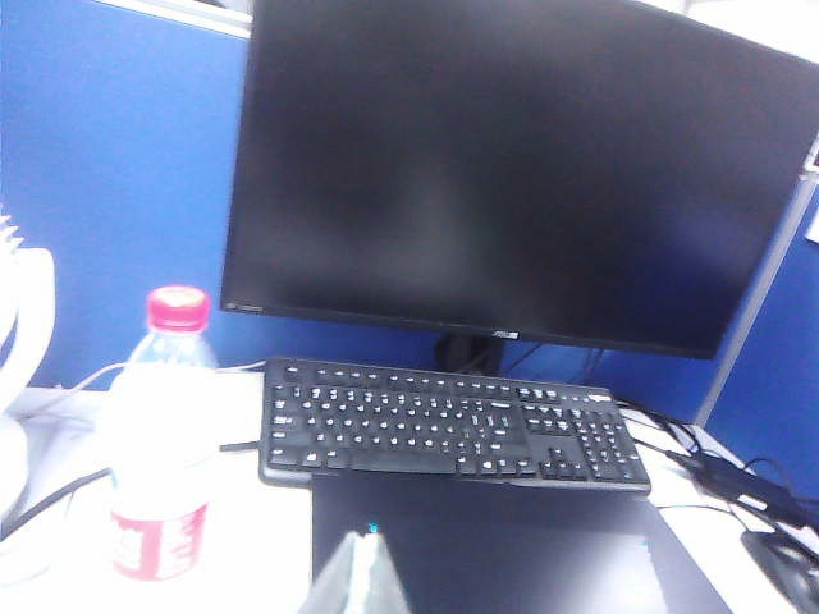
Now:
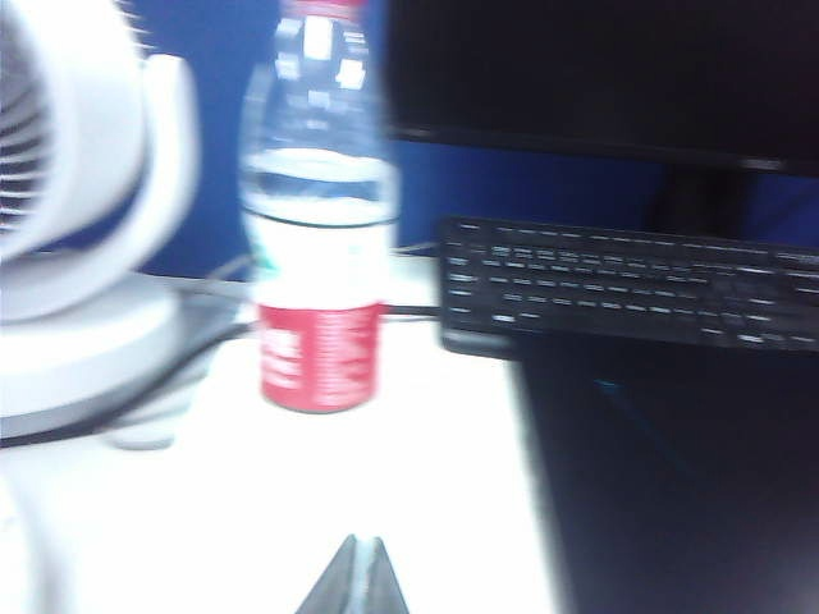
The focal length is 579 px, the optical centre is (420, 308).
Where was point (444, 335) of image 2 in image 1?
[263, 470]
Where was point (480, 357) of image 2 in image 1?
[290, 488]
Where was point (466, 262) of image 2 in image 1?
[287, 405]
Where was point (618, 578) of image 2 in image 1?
out of view
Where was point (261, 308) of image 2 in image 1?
[115, 515]
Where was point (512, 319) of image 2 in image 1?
[317, 457]
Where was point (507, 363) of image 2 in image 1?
[311, 496]
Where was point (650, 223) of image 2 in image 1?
[436, 356]
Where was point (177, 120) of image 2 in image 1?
[37, 303]
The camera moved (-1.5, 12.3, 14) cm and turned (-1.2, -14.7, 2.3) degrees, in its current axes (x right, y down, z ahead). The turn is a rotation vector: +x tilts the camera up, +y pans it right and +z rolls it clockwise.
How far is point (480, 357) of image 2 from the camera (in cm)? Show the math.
Match in image 1: (290, 488)
Lens distortion: small
With the camera's turn undone = (290, 488) rotated by (1.2, 14.7, -2.3) degrees = (448, 473)
Parallax in y = 473 − 357 = 116 px
Pixels from centre = 473 − 308 = 165 px
Depth = (focal length × move down − pixels from centre × move ahead) ÷ parallax = (579 × 12.3 − 165 × 14) ÷ 116 = (7121.7 − 2310) ÷ 116 = 4811.7 ÷ 116 = 41.5 cm
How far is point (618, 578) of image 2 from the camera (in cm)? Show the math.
Match in image 1: out of view, so can't triangulate
Depth ≈ 21.2 cm
